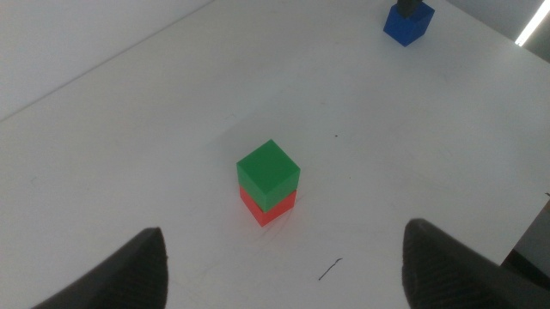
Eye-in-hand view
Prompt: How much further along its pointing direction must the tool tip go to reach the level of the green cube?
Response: 28.0 centimetres

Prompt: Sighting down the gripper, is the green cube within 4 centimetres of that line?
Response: no

